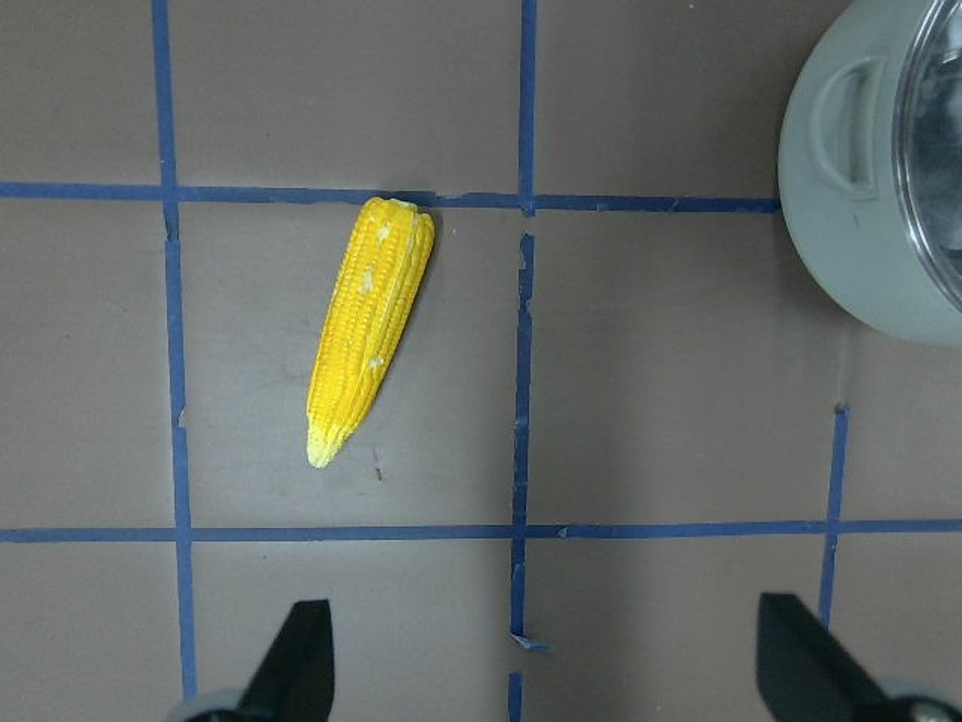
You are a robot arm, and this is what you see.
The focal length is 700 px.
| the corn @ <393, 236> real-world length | 183 millimeters. |
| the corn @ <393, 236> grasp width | 48 millimeters. |
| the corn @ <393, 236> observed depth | 437 millimeters. |
